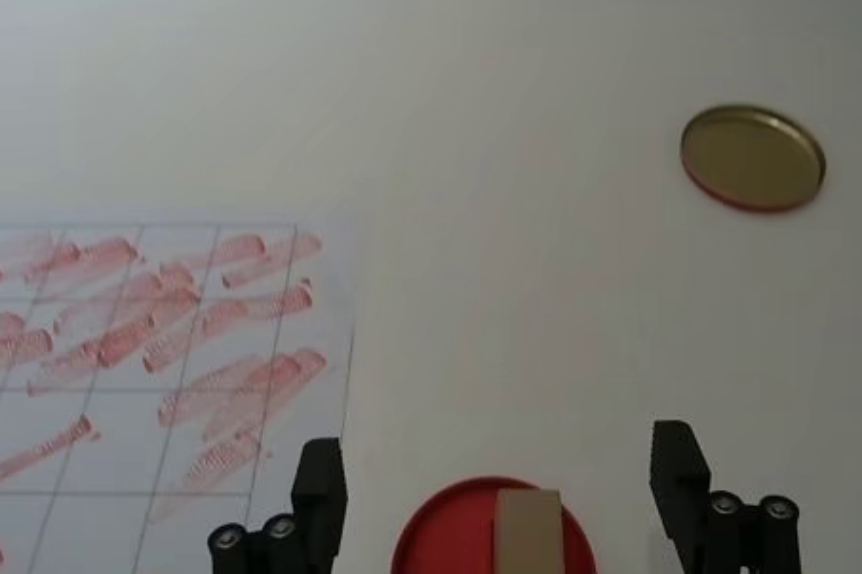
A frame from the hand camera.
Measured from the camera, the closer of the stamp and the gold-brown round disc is the stamp.
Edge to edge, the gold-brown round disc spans 2.6 in.
